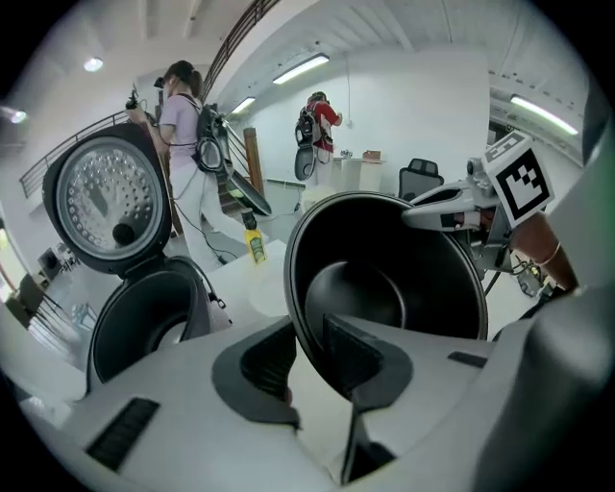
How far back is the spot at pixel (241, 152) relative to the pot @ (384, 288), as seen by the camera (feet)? 6.9
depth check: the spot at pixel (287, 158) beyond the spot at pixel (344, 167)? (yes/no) yes
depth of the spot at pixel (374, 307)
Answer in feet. 0.6
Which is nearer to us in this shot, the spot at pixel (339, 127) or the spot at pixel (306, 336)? spot at pixel (306, 336)
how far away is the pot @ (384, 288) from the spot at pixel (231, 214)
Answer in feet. 8.1
